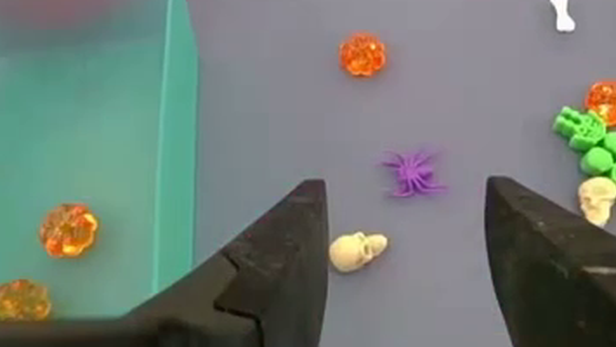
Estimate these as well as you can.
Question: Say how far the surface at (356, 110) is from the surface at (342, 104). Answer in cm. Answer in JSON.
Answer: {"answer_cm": 0.8}

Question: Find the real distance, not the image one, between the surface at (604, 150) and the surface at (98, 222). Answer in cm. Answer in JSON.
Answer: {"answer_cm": 23.4}

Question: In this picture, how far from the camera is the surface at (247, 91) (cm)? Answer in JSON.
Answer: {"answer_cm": 29.4}

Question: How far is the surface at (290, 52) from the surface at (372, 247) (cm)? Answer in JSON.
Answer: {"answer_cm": 11.9}

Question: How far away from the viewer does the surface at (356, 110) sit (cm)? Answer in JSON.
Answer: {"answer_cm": 28.2}

